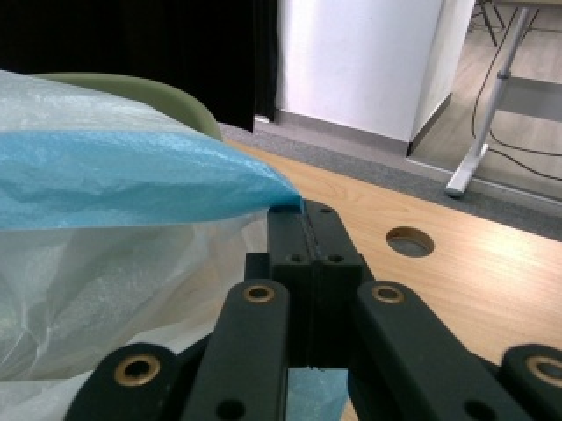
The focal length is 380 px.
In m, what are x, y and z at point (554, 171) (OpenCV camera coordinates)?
(1.227, -0.178, 1.756)

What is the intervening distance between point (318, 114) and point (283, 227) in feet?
6.356

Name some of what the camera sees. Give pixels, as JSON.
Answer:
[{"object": "bin", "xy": [150, 92]}]

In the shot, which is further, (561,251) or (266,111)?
(266,111)

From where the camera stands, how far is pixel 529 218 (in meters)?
1.482

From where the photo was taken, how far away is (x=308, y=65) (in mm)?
1848

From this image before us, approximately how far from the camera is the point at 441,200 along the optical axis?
61.54 inches

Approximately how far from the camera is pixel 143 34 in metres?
1.440

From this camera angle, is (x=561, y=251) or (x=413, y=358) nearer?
(x=413, y=358)

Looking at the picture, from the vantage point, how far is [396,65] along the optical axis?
1.656 meters

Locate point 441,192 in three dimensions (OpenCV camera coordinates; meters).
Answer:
(0.669, -0.077, 1.618)

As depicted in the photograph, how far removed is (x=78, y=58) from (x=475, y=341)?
143.3 cm

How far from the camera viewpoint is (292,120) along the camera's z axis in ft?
6.763

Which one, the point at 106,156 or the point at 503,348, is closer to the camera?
the point at 106,156

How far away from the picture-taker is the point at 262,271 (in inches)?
3.48

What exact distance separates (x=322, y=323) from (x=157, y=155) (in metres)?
0.072

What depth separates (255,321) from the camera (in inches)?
2.48

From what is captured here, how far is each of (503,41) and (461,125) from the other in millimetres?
1951
